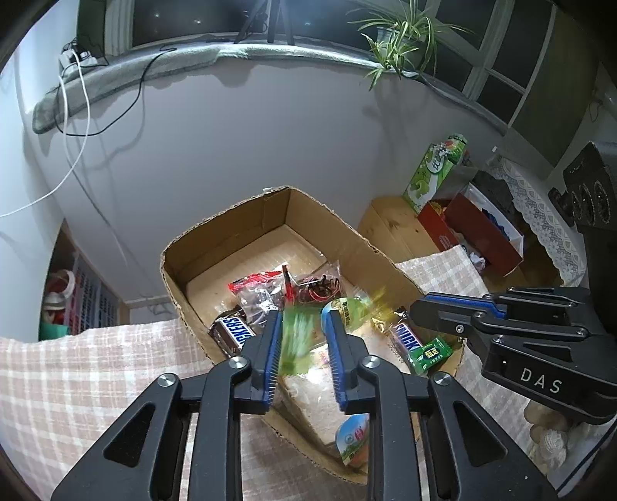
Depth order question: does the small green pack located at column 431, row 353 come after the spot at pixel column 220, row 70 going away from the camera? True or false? False.
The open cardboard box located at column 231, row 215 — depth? Roughly 22.8 cm.
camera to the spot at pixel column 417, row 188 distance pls Roughly 74.9 cm.
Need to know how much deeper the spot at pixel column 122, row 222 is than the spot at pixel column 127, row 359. Roughly 31.9 cm.
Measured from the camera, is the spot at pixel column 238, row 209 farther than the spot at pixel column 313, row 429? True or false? True.
